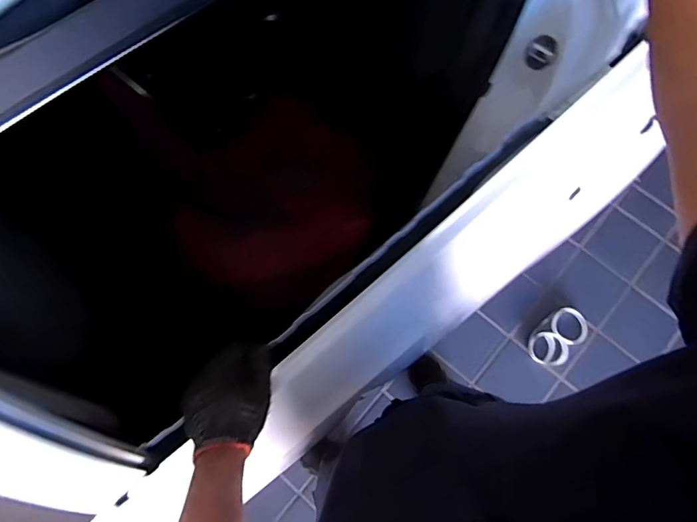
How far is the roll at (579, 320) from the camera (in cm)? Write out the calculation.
Opposite edges: (555, 312), (585, 339)
Real span ≈ 13.7 cm
Span in the image = sqrt((585 - 555)^2 + (339 - 312)^2) = 40 px
Focal length ≈ 470 px
Distance from the camera = focal length * real span / span in the image = 470 * 13.7 / 40 = 161.0 cm
